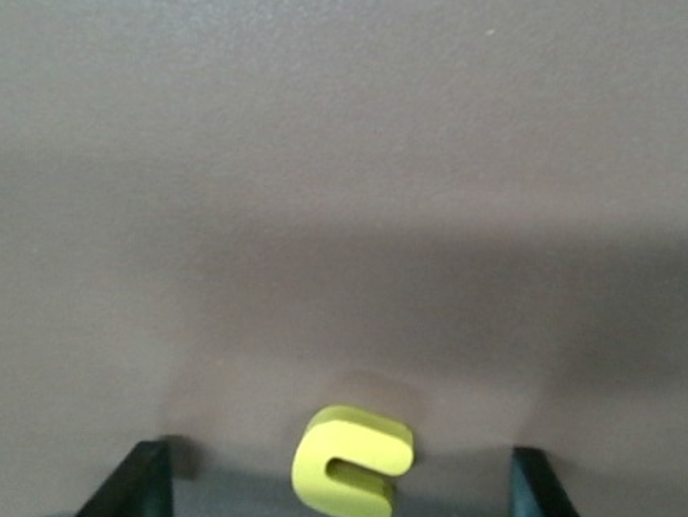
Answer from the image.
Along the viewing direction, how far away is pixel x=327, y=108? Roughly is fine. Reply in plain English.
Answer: It's about 135 mm away.
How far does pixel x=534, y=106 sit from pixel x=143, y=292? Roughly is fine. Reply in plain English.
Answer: Just about 94 mm.
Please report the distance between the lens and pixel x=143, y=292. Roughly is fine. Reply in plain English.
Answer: I'd estimate 150 mm.
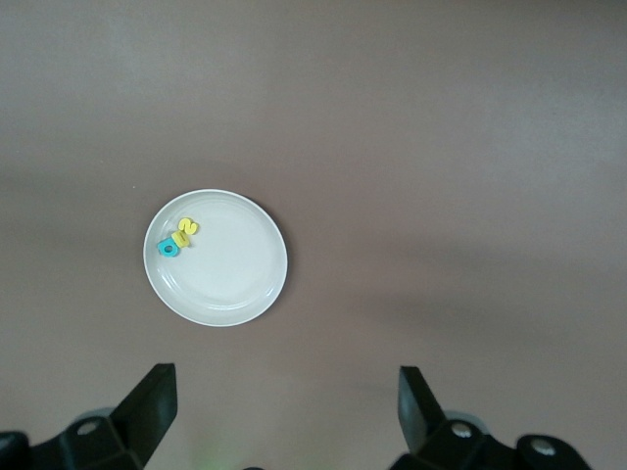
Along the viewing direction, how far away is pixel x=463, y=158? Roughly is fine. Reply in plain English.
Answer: It's about 509 mm away.
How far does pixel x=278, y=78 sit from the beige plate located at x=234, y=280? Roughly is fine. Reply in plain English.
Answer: Just about 284 mm.
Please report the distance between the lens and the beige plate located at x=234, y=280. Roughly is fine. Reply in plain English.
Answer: I'd estimate 552 mm.
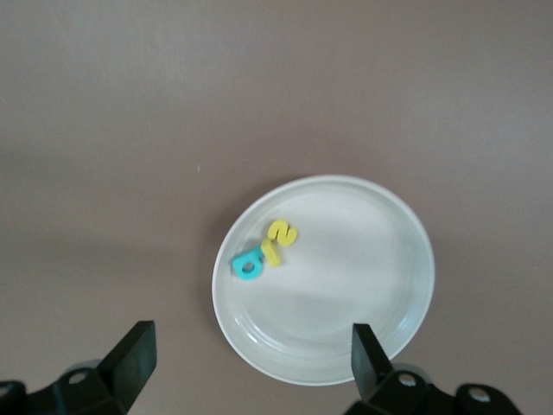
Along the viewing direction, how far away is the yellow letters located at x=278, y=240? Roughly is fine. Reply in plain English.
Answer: It's about 298 mm away.
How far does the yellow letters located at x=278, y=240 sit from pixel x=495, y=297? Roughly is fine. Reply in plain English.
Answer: Just about 237 mm.
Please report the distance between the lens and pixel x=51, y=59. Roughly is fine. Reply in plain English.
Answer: I'd estimate 263 mm.
